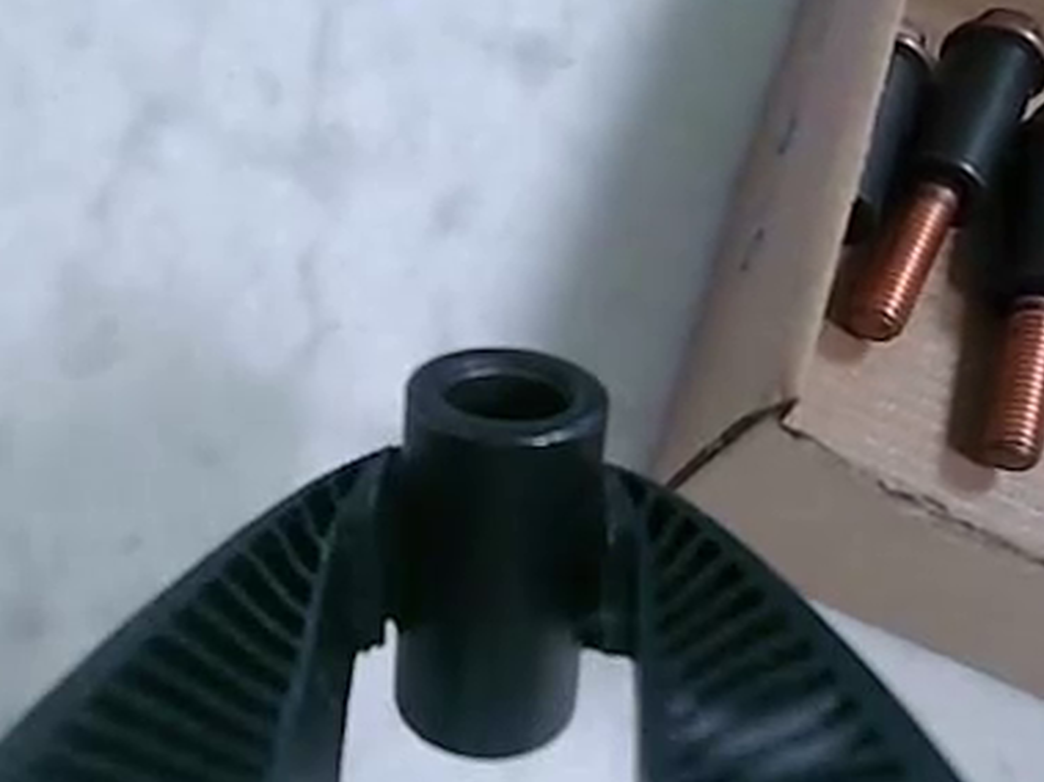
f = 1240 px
Find which of the cardboard box and the upright black sleeve lies farther from the camera.
=> The cardboard box
The upright black sleeve — how long is it?
=> 4.2 centimetres
teleop here, will the upright black sleeve fit between the pads at 1 centimetre open? Reply YES or NO.
=> NO
